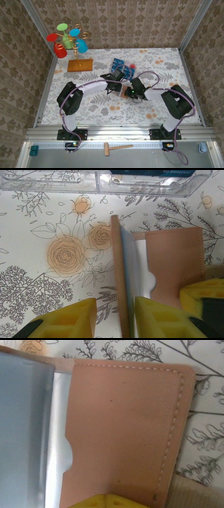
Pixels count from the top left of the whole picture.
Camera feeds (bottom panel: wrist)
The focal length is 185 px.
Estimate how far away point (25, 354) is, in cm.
9.5
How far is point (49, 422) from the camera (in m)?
0.108
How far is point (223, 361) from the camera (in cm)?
6.3
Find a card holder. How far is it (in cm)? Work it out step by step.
Location: (126, 425)
Edges: (123, 495), (133, 362)
Apparent size = √((133 - 123)² + (495 - 362)²) = 133 px
Actual size ≈ 5.9 cm
Depth = focal length × actual size / apparent size = 185 × 5.9 / 133 = 8.2 cm
